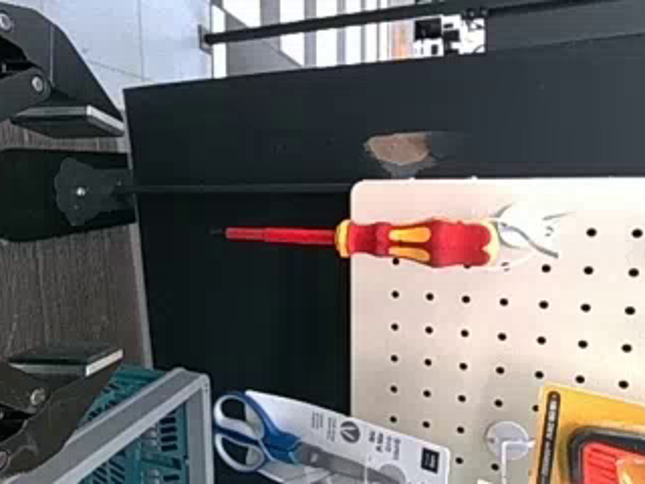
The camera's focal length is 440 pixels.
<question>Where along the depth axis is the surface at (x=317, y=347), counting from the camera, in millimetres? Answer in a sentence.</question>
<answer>It's about 464 mm away.</answer>
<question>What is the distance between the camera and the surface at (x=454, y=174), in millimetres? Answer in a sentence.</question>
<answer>It's 386 mm away.</answer>
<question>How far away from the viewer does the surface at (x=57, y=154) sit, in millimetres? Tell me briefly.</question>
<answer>Roughly 405 mm from the viewpoint.</answer>
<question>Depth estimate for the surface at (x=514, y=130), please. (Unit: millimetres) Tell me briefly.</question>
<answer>Estimated at 371 mm.</answer>
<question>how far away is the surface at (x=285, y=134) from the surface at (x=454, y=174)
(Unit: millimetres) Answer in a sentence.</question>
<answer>My estimate is 168 mm.</answer>
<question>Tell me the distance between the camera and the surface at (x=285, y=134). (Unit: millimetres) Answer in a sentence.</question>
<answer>The depth is 434 mm.</answer>
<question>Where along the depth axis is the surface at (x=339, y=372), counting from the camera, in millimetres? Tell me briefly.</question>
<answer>Depth: 460 mm.</answer>
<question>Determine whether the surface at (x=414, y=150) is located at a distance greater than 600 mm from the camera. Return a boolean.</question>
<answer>false</answer>
